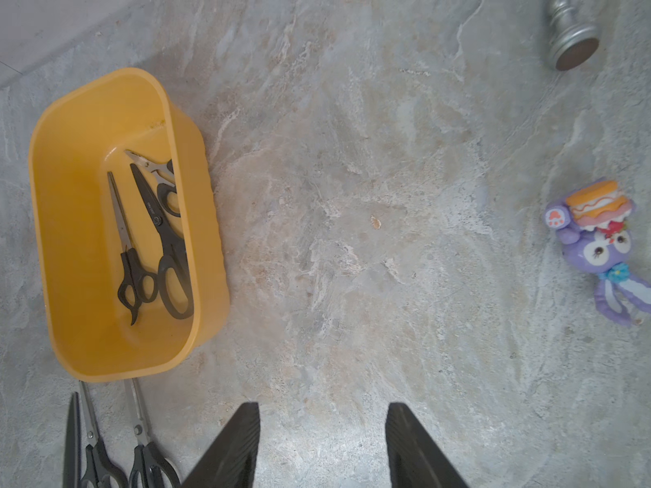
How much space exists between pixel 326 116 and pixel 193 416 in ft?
1.047

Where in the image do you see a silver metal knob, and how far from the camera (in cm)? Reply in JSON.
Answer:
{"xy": [572, 41], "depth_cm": 20.1}

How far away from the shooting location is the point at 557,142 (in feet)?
0.730

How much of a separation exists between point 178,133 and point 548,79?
0.305 meters

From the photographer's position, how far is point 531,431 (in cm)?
21.2

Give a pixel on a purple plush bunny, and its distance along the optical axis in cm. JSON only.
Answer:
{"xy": [603, 249], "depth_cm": 18.6}

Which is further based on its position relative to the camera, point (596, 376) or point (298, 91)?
point (298, 91)

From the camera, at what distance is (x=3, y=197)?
0.374 metres

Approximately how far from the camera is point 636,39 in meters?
0.215

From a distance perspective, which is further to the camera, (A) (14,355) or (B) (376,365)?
(A) (14,355)

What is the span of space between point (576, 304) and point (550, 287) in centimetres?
2.1

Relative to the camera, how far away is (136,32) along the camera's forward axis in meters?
0.331

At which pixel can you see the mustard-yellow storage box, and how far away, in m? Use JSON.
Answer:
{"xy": [70, 212], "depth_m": 0.288}

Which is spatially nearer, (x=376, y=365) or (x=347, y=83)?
(x=376, y=365)

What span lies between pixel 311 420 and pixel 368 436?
5.4 cm

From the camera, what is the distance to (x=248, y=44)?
292 mm

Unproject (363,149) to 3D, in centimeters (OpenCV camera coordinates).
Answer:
(3.5, -8.0, 25.8)

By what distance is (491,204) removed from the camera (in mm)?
230

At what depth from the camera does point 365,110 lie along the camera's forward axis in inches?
10.23

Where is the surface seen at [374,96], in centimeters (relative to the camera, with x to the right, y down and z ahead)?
(4.5, -12.5, 25.9)
